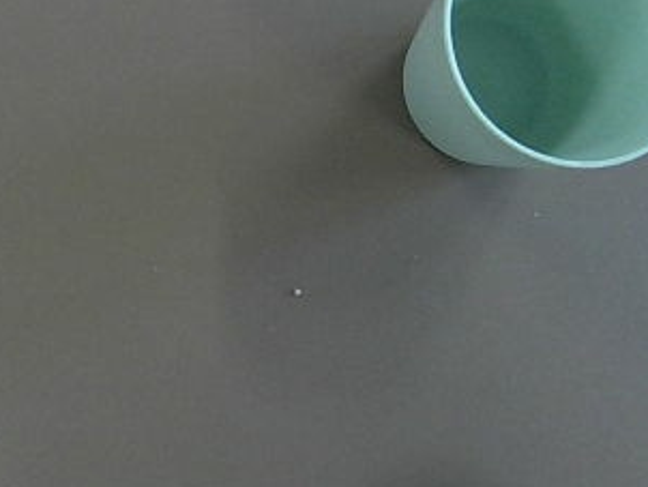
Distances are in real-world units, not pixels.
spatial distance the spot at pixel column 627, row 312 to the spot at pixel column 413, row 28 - 12 cm
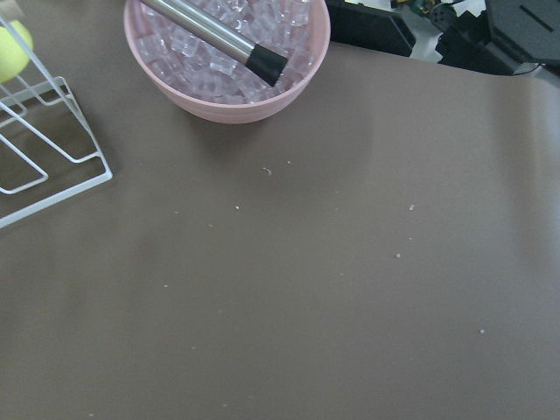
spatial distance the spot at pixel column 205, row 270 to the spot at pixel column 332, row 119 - 23 cm
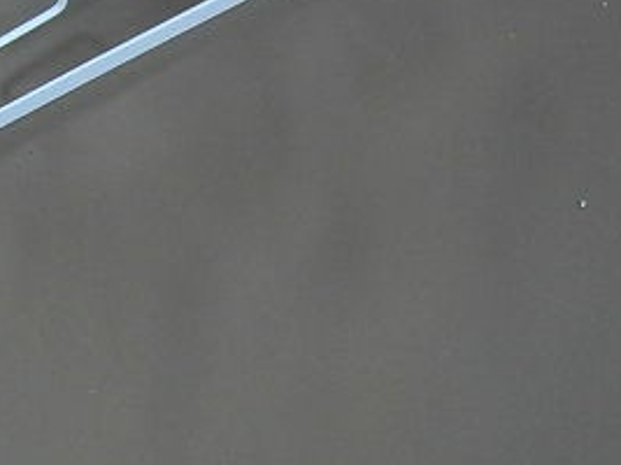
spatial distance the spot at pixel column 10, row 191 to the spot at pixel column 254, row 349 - 12 cm
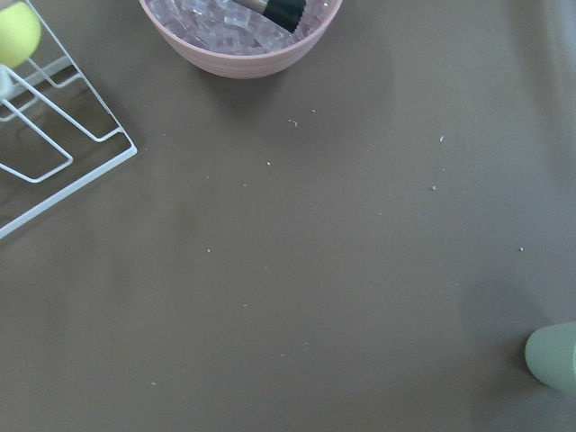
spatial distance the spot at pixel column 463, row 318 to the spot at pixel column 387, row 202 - 14 cm
